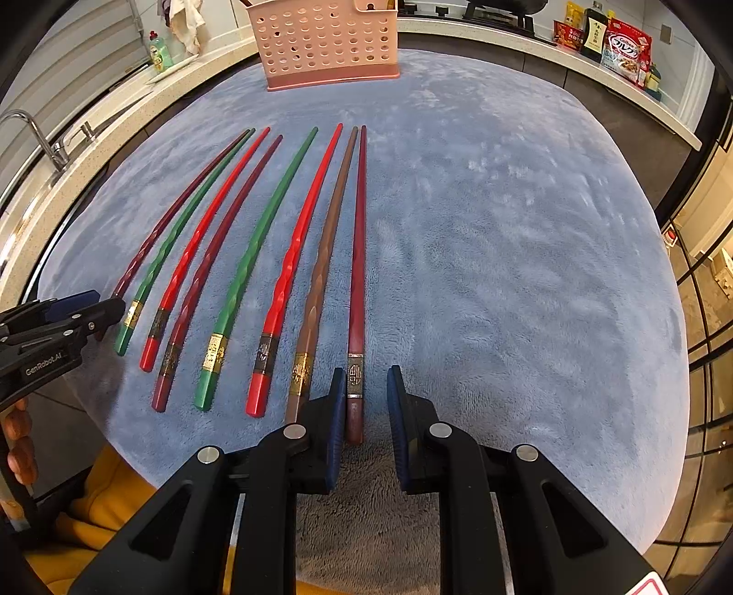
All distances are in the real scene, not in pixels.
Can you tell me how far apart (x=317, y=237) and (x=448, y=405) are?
4.57 inches

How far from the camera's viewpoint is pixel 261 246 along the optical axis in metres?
0.162

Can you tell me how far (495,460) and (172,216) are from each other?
0.260 meters

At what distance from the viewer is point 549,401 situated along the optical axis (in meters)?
0.112

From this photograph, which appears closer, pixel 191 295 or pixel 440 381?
pixel 440 381

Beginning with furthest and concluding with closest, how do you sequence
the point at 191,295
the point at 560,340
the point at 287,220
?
the point at 287,220 → the point at 191,295 → the point at 560,340

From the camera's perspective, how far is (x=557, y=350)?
4.83 inches

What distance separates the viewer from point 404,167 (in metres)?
0.187

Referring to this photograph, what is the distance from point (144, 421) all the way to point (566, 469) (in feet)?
0.744

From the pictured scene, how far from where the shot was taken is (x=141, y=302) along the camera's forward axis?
5.89 inches

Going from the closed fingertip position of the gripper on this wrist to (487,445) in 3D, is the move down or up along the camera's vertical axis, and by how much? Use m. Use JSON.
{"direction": "down", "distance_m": 0.024}

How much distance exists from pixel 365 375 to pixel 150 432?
12.9cm

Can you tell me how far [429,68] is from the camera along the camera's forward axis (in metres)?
0.311

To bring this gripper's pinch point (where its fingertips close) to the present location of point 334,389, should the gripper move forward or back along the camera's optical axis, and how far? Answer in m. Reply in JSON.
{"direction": "back", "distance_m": 0.025}

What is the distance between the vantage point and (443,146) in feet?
0.651

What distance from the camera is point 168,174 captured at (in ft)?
0.726

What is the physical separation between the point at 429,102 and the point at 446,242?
20.2 cm

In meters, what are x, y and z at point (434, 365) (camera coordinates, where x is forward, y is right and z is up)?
(0.126, 0.030, -0.026)

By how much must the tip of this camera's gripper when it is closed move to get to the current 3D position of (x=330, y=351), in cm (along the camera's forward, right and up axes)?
(0.2, -1.9, 1.6)

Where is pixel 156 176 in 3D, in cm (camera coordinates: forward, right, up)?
(22.5, -23.4, 14.5)

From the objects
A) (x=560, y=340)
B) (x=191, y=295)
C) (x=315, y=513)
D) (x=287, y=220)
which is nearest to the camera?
(x=315, y=513)

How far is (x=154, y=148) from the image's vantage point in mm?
269

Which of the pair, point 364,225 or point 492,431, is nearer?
point 492,431

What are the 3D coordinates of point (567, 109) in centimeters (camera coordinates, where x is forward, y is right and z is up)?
(25.6, 28.7, 28.7)

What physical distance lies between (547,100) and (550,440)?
0.432 m

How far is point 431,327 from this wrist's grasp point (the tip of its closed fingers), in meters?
0.040

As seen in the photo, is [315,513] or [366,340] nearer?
[315,513]
